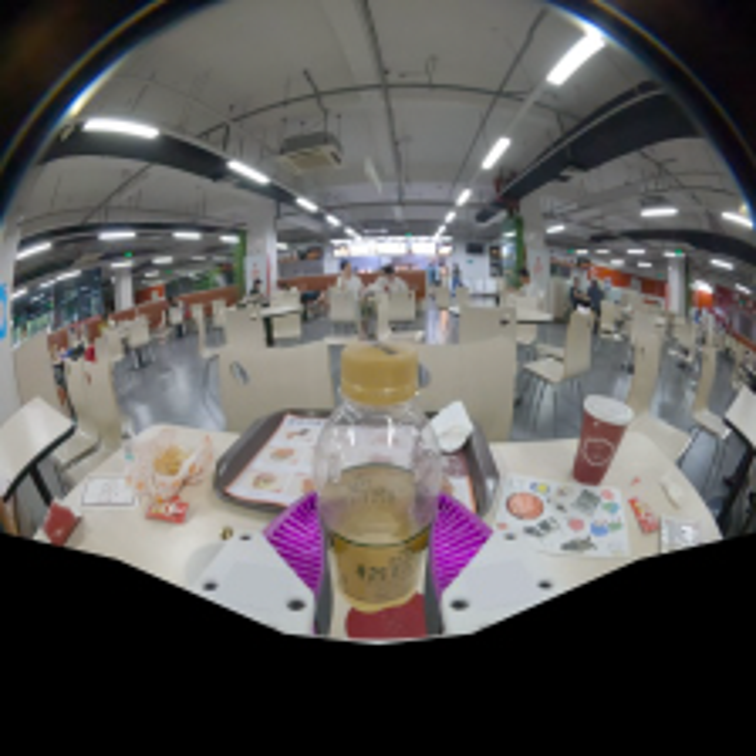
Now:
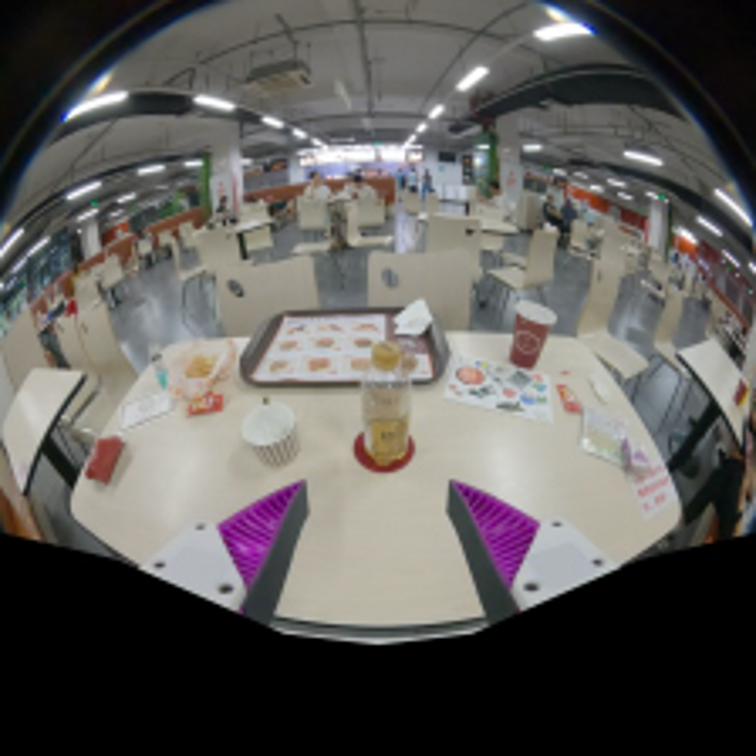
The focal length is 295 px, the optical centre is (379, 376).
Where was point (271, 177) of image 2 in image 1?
[306, 265]
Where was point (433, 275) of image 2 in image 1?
[471, 370]
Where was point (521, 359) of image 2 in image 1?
[588, 474]
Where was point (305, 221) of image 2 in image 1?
[335, 312]
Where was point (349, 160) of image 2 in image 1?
[381, 253]
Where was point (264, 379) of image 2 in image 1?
[242, 495]
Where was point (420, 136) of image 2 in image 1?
[448, 227]
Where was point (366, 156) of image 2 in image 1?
[397, 250]
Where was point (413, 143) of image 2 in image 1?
[442, 234]
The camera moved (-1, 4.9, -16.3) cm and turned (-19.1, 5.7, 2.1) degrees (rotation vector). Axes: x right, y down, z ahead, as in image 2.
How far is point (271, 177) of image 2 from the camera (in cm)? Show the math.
Same point in image 1: (306, 265)
Lens distortion: too large to triangulate
Depth ≈ 602.4 cm
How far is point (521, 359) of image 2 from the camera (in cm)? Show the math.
Same point in image 1: (588, 474)
Lens distortion: too large to triangulate
Depth ≈ 57.0 cm
